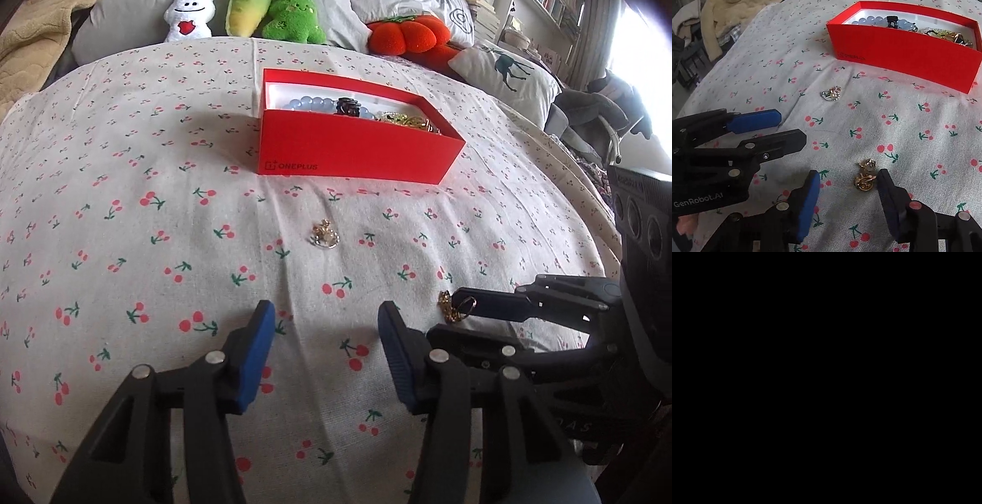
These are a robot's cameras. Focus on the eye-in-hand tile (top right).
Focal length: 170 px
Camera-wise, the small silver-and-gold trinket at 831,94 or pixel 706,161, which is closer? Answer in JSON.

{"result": "pixel 706,161"}

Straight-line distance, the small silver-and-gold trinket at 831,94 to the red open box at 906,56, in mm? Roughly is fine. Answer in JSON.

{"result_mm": 90}

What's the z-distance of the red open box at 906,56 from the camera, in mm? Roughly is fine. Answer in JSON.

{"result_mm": 152}

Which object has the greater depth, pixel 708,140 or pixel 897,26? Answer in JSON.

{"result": "pixel 897,26"}

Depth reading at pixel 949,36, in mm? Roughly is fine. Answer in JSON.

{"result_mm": 130}

